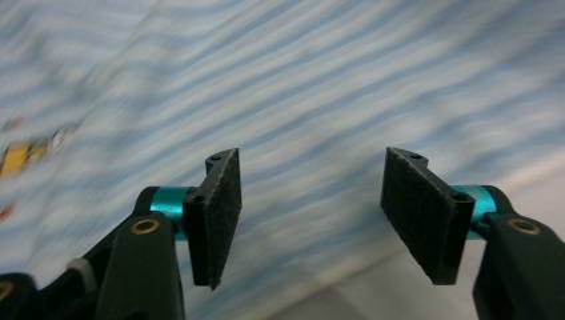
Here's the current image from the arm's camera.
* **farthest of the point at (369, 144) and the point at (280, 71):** point at (280, 71)
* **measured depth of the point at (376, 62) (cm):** 16.2
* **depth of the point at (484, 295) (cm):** 6.8
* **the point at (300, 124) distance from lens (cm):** 15.9
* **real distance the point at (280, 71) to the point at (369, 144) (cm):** 7.0
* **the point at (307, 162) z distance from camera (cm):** 15.2
